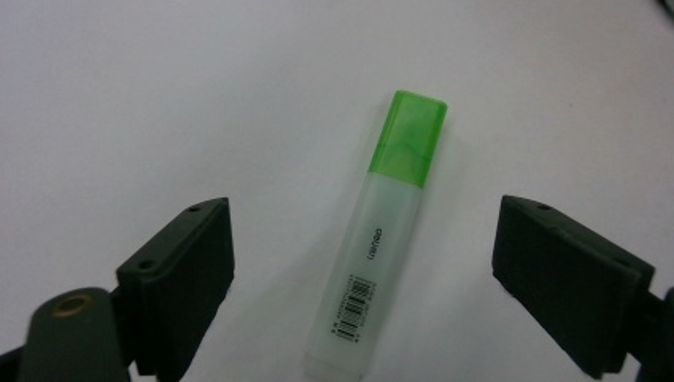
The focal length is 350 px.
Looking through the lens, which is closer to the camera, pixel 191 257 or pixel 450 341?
pixel 191 257

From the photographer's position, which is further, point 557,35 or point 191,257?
point 557,35

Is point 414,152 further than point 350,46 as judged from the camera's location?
No

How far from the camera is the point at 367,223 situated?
138 millimetres

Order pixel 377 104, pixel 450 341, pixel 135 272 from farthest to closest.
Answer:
pixel 377 104 > pixel 450 341 > pixel 135 272

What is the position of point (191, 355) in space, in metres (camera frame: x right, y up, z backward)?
(-0.031, -0.036, -0.074)

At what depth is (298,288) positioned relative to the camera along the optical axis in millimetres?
144

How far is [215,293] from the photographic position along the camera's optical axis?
0.086 meters

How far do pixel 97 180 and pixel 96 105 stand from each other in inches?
1.60

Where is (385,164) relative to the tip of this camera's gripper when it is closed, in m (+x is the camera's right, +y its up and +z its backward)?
(0.010, 0.017, -0.029)

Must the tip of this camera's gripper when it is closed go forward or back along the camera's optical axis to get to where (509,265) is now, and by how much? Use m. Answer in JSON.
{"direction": "back", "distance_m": 0.019}

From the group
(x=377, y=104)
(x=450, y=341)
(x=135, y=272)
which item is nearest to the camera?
(x=135, y=272)

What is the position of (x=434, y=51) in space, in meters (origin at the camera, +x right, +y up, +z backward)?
(0.049, 0.068, -0.169)

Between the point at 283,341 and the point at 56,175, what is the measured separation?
13.5 centimetres

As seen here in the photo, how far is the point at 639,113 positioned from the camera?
0.155m

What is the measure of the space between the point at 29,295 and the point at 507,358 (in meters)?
0.204

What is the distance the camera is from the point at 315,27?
177 mm

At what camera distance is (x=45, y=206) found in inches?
6.34

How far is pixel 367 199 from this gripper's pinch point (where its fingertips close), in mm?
28

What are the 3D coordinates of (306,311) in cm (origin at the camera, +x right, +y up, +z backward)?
(-1.2, -5.0, -14.1)

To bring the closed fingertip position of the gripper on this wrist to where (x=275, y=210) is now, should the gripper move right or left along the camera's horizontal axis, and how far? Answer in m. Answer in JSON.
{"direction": "left", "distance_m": 0.037}

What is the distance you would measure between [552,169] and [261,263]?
0.134 metres

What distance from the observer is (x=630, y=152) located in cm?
15.0

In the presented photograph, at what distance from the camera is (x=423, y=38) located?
0.563 feet

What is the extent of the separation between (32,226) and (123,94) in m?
0.075

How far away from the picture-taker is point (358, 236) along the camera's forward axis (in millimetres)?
137

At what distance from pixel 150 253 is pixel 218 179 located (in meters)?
0.094
